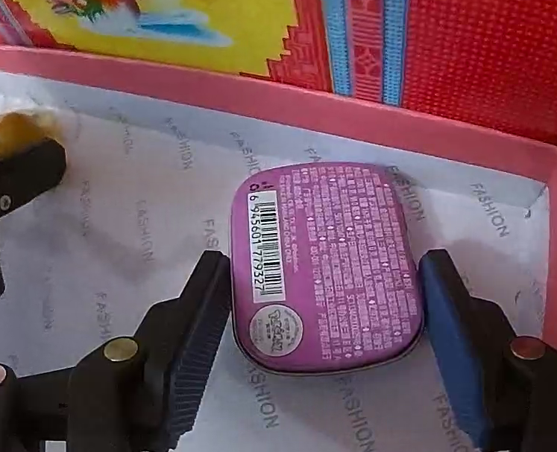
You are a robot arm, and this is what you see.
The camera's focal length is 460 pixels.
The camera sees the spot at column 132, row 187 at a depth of 15.4 cm.
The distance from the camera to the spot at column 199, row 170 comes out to 15.1 cm.
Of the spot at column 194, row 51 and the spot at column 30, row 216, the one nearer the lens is the spot at column 194, row 51.
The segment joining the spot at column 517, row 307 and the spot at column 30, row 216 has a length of 16.7 cm.
